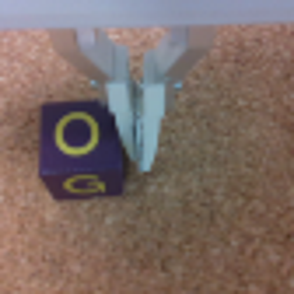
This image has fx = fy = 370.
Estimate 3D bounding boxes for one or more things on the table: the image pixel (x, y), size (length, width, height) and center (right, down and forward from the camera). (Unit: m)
1. purple letter block: [78, 148]; [0.034, 0.033, 0.040]; [-0.028, 0.004, 0.172] m

